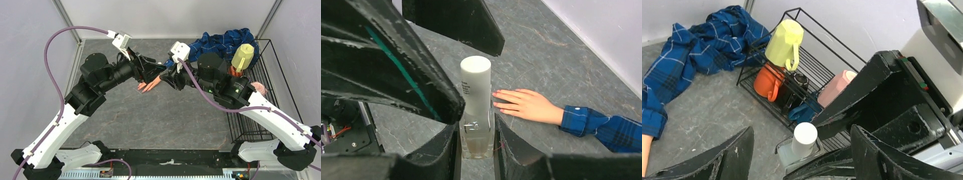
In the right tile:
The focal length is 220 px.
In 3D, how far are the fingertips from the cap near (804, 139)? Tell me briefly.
Roughly 1.1 cm.
